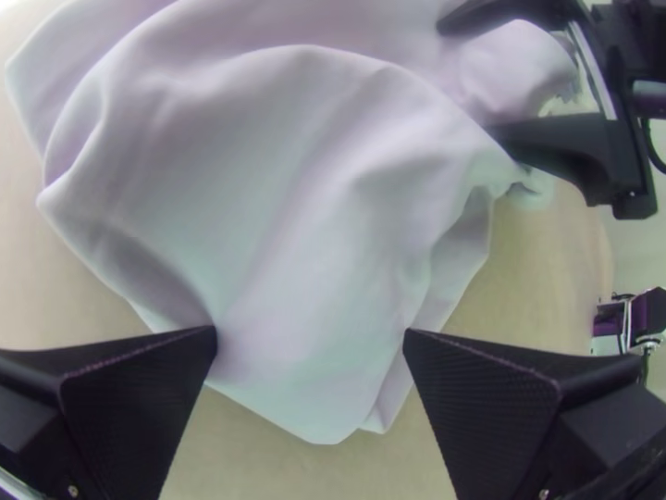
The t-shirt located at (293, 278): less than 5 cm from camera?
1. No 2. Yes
1
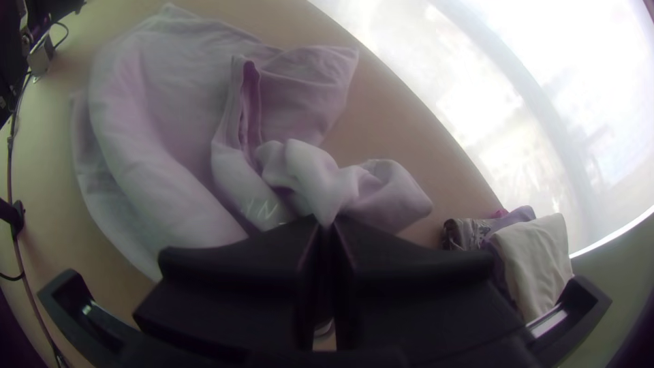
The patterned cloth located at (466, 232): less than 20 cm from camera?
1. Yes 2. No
2
